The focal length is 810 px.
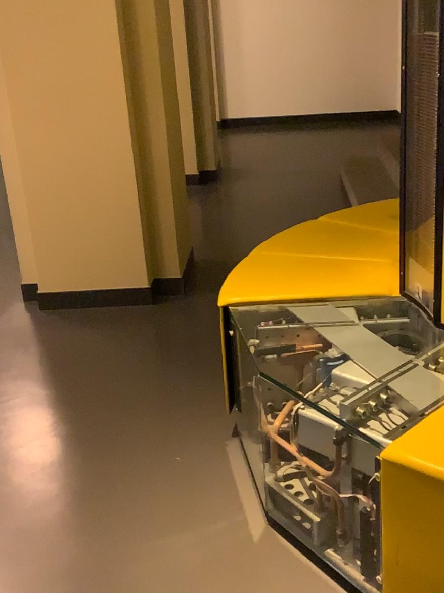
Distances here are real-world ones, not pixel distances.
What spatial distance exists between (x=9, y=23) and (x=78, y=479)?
7.07 feet

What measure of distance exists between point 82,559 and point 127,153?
2064 mm

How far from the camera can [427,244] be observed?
241 centimetres

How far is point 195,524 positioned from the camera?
233cm

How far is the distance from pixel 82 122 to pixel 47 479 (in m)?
1.77

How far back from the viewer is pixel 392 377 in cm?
208

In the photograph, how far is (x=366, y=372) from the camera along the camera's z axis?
6.95 feet

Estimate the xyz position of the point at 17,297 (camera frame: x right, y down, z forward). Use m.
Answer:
(-1.04, 0.00, 4.18)

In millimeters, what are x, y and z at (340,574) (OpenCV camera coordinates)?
(302, 711, 2052)

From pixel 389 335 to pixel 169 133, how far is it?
90.6 inches

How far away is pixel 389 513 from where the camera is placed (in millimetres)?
1745

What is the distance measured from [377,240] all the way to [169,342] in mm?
1073

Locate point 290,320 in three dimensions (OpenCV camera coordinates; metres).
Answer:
(0.22, 0.07, 2.53)

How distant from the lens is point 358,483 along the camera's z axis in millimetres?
1926

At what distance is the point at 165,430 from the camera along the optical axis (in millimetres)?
2854

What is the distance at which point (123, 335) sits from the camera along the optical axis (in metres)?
3.67

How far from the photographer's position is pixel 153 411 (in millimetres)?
2988
